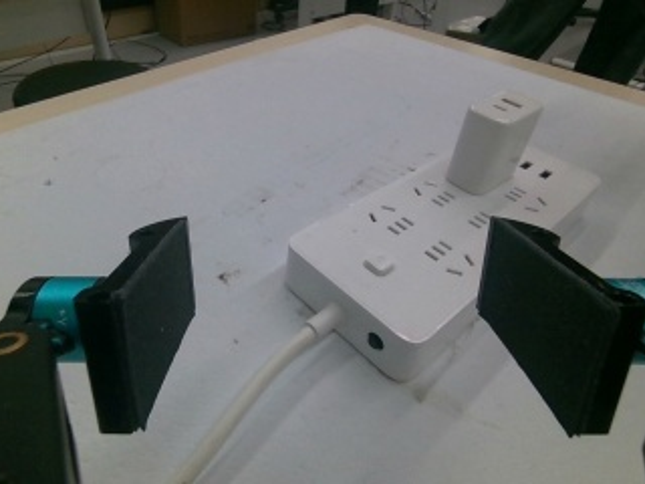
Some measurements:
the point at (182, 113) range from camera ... 38.4 centimeters.
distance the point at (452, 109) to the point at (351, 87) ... 10.5 centimeters.
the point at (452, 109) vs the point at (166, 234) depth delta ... 35.1 centimeters.
